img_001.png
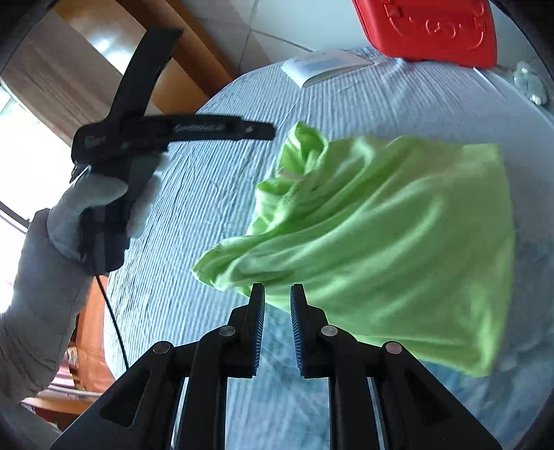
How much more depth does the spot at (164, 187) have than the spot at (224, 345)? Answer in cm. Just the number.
35.5
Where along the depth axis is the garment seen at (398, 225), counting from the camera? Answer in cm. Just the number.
15.9
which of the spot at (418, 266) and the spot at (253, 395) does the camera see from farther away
spot at (253, 395)
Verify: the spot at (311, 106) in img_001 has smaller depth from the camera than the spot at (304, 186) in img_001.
Nope.
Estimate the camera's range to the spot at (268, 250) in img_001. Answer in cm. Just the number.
18.6
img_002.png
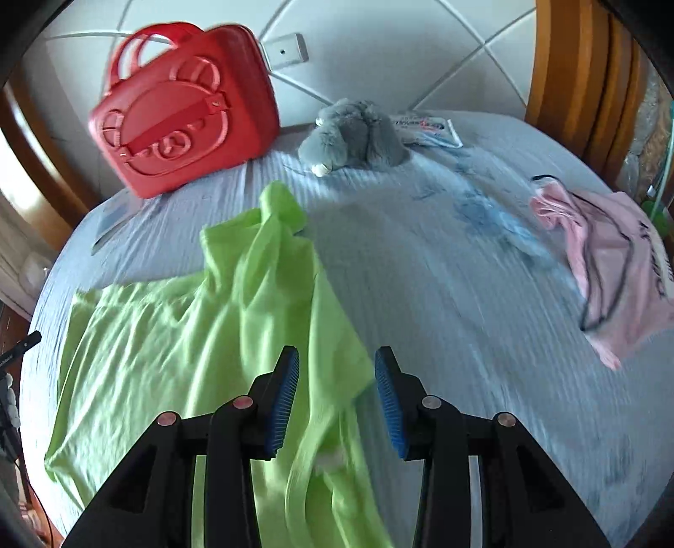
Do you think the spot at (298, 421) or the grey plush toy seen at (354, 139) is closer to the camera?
spot at (298, 421)
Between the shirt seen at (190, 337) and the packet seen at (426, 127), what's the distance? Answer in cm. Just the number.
39.8
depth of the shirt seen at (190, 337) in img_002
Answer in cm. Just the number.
21.6
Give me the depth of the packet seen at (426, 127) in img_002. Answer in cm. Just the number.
30.8
